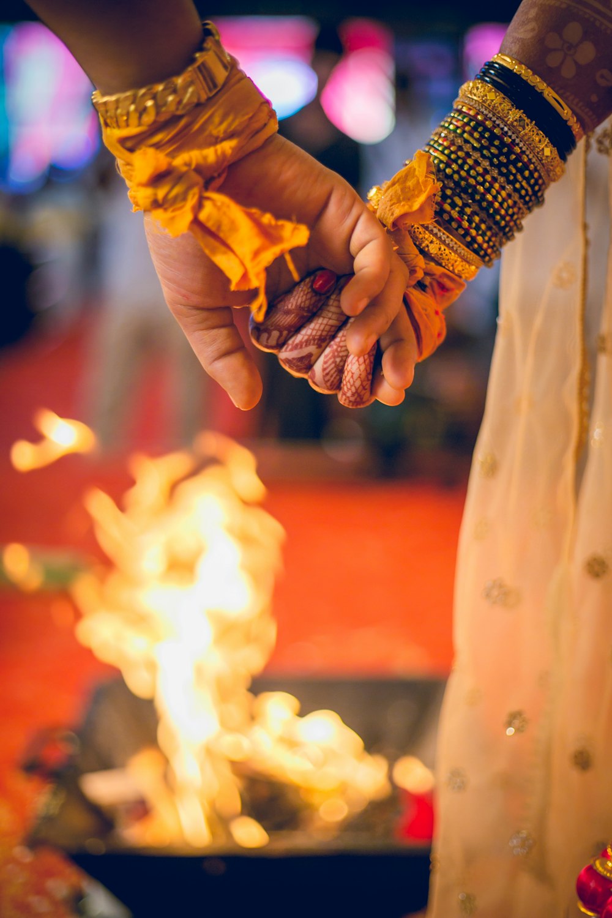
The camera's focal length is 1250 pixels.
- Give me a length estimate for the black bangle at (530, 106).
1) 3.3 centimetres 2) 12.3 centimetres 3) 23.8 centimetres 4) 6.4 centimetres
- 4
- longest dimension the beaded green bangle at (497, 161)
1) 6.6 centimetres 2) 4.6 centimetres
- 1
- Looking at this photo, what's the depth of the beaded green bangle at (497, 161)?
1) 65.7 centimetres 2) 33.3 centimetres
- 1
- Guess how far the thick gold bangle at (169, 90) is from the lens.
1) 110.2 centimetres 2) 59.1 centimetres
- 2
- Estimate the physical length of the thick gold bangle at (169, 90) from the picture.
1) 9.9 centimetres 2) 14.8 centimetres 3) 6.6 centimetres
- 3
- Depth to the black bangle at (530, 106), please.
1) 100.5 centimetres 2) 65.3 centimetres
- 2
